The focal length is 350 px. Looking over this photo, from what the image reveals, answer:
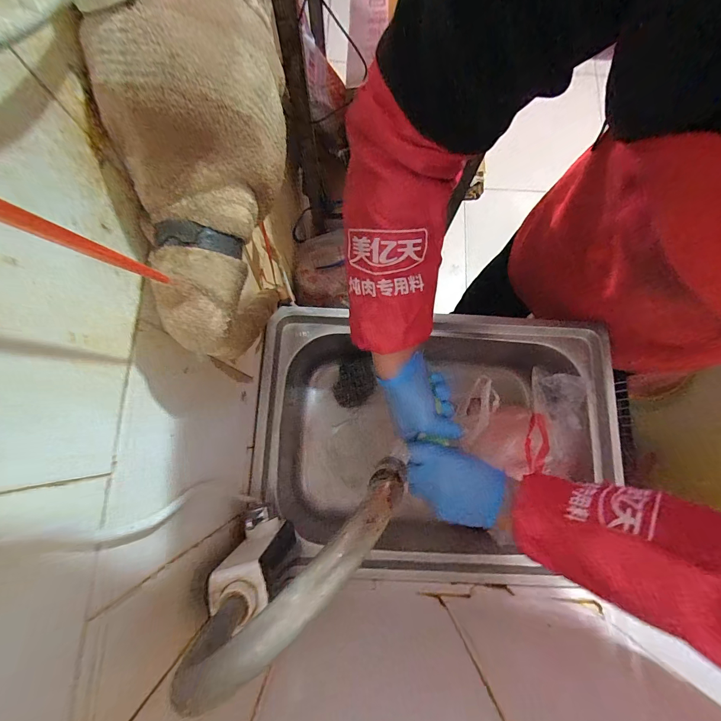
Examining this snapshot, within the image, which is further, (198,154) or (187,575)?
(187,575)

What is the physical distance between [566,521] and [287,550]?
0.387 m

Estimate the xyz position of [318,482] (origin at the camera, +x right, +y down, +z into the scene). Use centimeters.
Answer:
(-8.4, 24.4, 69.7)

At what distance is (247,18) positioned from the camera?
0.205 metres

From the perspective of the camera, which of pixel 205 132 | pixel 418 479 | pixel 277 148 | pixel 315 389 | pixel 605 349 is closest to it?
pixel 205 132

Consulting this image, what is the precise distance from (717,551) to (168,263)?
0.426 m

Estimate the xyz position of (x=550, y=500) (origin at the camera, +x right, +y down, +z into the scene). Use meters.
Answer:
(0.198, 0.145, 0.362)

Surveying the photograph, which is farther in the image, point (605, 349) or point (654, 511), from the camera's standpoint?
point (605, 349)

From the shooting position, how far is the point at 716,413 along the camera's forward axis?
2.260 feet

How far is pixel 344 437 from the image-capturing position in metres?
0.735

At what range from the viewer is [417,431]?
42.2 cm

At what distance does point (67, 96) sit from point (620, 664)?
0.705 m

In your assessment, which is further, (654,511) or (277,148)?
(654,511)

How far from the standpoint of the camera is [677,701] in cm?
35.4

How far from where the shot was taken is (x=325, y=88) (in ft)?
2.536

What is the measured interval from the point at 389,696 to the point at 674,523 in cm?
29.7

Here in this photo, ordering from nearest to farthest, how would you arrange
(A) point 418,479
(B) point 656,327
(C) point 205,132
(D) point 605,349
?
(C) point 205,132, (A) point 418,479, (B) point 656,327, (D) point 605,349

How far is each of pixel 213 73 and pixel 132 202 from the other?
106 mm

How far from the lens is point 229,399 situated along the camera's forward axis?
46.1 cm

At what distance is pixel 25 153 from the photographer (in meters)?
0.169

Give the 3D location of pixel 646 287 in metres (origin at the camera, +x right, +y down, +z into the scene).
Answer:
(0.384, -0.098, 0.469)

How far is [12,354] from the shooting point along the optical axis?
0.553ft

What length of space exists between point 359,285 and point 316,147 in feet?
1.714
